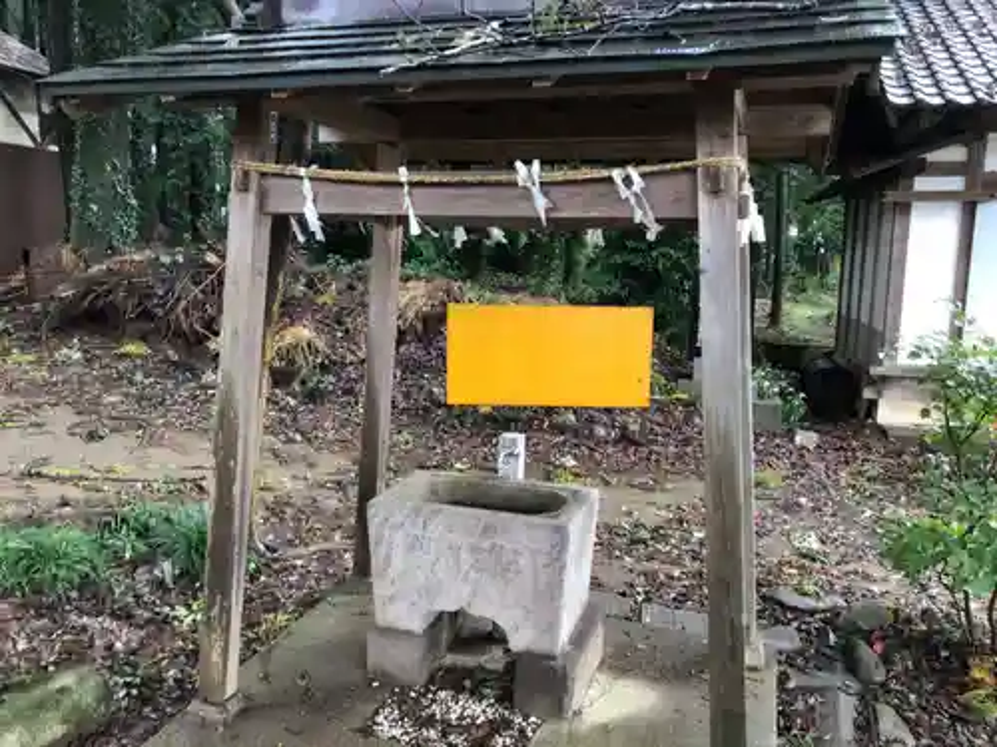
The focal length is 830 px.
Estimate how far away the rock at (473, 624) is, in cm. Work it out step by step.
Edges: (456, 626), (494, 626)
True size ~ 21.1 cm
Size in pixels = 494 - 456 = 38 px
Depth = focal length * true size / size in pixels = 830 * 21.1 / 38 = 460.9 cm
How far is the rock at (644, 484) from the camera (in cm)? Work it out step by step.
Edges: (627, 483), (661, 483)
True size ~ 34.1 cm
Size in pixels = 661 - 627 = 34 px
Depth = focal length * true size / size in pixels = 830 * 34.1 / 34 = 832.4 cm
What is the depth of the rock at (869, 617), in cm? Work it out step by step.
Edges: (839, 618), (893, 618)
True size ~ 34.5 cm
Size in pixels = 893 - 839 = 54 px
Depth = focal length * true size / size in pixels = 830 * 34.5 / 54 = 530.3 cm
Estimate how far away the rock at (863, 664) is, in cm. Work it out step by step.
Edges: (845, 641), (884, 681)
True size ~ 31.5 cm
Size in pixels = sqrt((884 - 845)**2 + (681 - 641)**2) = 56 px
Depth = focal length * true size / size in pixels = 830 * 31.5 / 56 = 466.9 cm
